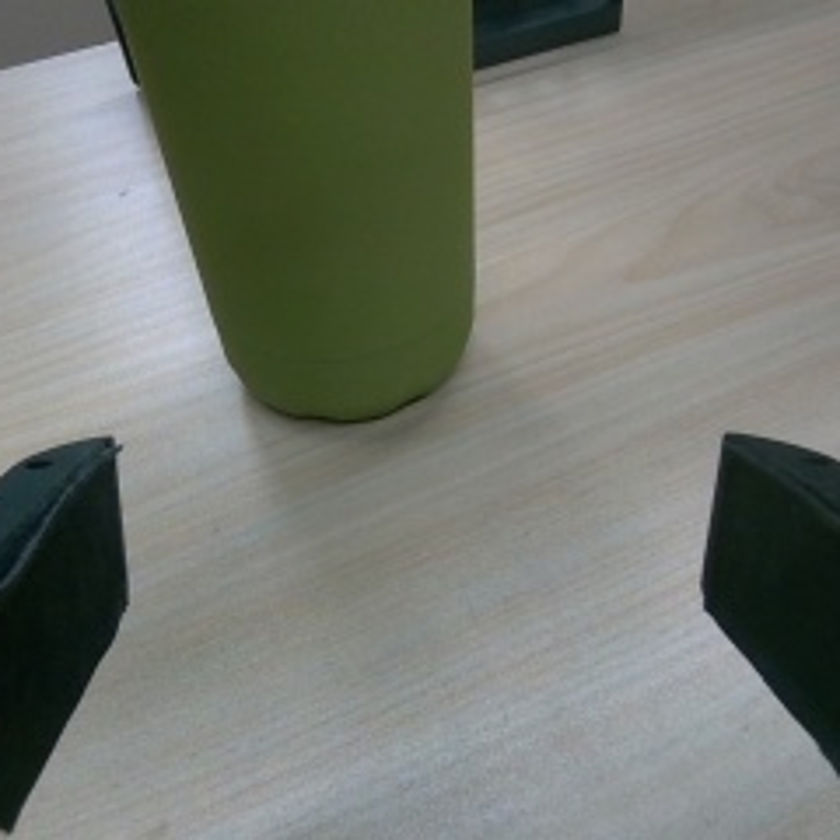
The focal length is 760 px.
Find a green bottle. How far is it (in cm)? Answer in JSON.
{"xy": [309, 92], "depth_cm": 14.1}
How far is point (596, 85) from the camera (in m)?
0.334
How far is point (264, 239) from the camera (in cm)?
16.3
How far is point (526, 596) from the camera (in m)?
0.157
